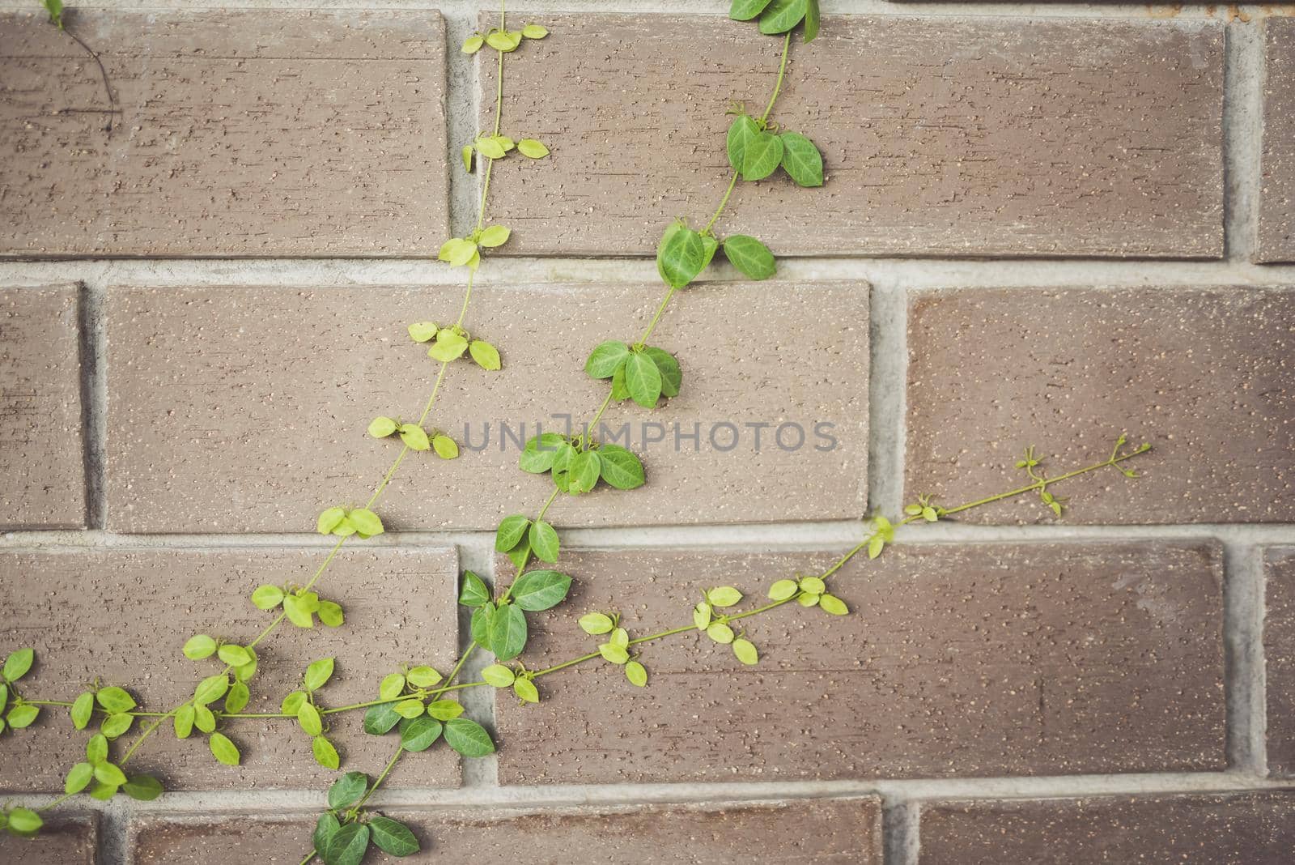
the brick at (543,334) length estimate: 0.207 meters
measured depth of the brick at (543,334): 0.221 meters
